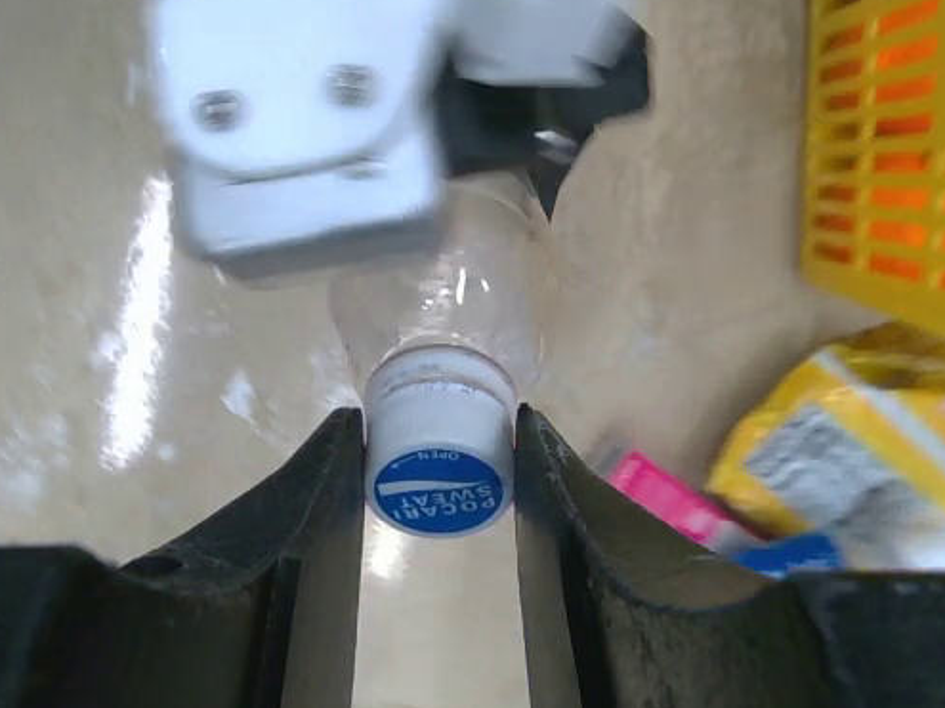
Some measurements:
Turning the image 90 degrees counterclockwise, in which half would the yellow basket at pixel (923,228) land, bottom or top? Return JSON.
Answer:
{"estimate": "top"}
Quick one, camera's view: which side of the yellow snack packet at pixel (898,441) is farther from the gripper, right or left? Return JSON.
Answer:
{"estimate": "right"}
